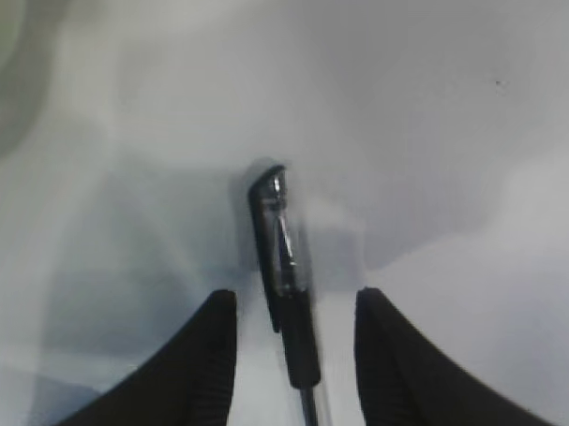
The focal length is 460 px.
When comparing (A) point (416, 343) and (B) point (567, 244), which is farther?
(B) point (567, 244)

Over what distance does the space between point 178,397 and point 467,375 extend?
48 mm

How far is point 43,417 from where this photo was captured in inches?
6.02

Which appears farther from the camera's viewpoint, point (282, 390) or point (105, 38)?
point (282, 390)

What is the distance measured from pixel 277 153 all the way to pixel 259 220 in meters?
0.020

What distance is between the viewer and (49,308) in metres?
0.145

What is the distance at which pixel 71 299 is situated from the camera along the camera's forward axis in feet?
0.472

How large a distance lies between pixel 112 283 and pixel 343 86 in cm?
9.1

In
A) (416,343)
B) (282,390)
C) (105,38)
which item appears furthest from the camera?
(282,390)

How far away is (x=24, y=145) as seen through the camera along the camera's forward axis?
5.27 inches

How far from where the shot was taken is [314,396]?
149 millimetres

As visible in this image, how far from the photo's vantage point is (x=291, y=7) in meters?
0.124

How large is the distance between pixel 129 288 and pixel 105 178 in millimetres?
35

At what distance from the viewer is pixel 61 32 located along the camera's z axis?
127 mm

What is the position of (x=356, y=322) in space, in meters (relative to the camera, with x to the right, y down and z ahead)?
(0.018, 0.028, 0.117)

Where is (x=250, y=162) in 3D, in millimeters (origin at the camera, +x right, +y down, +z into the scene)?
(-10, -15, 134)

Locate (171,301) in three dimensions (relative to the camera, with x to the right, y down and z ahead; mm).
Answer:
(-35, 27, 144)

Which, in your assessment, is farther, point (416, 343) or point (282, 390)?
point (282, 390)

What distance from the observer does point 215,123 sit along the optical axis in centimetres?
13.1

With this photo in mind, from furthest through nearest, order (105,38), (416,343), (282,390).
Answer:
(282,390) > (105,38) > (416,343)

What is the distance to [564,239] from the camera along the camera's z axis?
0.137 meters

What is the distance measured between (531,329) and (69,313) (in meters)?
0.142
